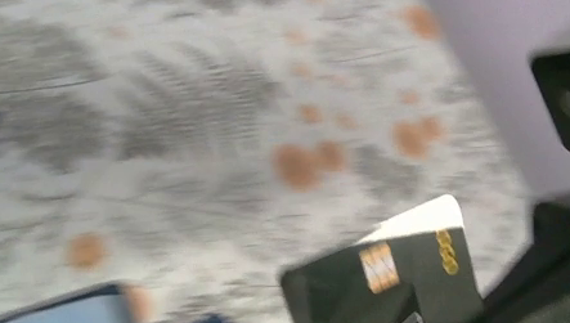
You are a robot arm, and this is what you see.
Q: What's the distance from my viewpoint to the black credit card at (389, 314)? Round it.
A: 0.15 m
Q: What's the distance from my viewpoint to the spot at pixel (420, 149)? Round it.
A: 0.53 m
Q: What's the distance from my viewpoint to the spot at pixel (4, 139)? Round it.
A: 0.33 m
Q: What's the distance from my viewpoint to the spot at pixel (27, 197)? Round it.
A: 0.32 m
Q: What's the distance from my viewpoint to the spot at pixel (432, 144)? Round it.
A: 0.55 m
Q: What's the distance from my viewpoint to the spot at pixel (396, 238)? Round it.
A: 0.15 m
